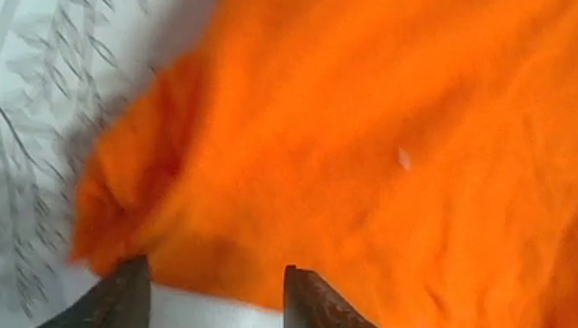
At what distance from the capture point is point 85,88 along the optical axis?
14.5 centimetres

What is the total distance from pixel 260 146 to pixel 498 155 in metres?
0.098

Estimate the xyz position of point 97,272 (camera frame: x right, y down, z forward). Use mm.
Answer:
(-43, 24, 142)

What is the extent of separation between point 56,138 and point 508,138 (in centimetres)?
14.6

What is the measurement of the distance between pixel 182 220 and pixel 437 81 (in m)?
0.087

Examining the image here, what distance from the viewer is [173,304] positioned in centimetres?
15.2

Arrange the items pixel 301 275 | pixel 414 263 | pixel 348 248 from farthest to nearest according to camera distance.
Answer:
pixel 414 263, pixel 348 248, pixel 301 275

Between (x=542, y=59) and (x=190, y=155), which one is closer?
(x=190, y=155)

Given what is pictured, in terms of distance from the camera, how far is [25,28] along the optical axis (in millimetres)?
135

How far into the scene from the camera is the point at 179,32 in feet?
0.513

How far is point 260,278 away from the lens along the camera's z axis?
161 mm

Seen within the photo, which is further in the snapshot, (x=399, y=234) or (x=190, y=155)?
(x=399, y=234)

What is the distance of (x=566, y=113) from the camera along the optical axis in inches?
9.35

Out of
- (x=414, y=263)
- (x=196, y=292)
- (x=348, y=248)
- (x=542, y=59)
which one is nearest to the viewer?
(x=196, y=292)

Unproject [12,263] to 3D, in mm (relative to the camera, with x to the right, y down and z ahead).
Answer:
(-63, 23, 142)

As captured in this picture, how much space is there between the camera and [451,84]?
195 mm

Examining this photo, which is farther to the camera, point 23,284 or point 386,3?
point 386,3

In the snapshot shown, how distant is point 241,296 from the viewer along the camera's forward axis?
160mm

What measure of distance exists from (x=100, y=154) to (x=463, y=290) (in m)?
0.132

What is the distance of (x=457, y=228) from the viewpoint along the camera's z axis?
207mm

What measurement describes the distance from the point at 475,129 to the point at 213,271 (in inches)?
3.83

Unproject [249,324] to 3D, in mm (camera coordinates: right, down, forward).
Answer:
(-10, 41, 163)

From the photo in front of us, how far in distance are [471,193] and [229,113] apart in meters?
0.098
